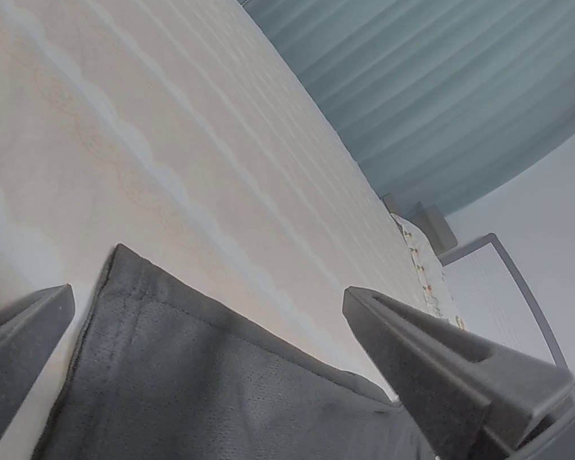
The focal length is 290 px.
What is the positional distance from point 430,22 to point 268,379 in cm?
151.1

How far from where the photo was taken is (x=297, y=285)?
22.3cm

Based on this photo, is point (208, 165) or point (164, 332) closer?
point (164, 332)

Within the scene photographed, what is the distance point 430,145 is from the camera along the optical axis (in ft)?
4.963

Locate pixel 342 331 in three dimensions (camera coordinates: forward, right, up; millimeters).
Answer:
(266, 49, -89)

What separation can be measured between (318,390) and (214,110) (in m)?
0.213

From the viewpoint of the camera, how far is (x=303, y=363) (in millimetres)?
173

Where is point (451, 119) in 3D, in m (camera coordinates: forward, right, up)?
(1.415, 0.877, 0.510)

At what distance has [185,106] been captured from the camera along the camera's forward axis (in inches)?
7.27

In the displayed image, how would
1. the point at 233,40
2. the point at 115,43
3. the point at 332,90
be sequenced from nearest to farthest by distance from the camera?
the point at 115,43 < the point at 233,40 < the point at 332,90

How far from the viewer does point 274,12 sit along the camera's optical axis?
3.422 ft

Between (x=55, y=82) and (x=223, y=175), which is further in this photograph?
(x=223, y=175)

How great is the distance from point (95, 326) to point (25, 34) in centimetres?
13.1

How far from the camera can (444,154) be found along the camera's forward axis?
5.097 ft

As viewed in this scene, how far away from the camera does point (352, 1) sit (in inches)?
40.53

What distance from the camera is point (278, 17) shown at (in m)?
1.057

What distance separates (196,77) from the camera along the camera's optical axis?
0.719 feet

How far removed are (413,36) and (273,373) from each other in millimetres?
1469

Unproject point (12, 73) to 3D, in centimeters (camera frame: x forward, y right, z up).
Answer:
(7.0, -10.6, 5.6)

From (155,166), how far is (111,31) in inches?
4.15

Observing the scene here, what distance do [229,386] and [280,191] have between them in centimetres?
18.7

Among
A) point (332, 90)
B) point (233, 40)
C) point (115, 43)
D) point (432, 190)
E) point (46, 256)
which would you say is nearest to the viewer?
point (46, 256)
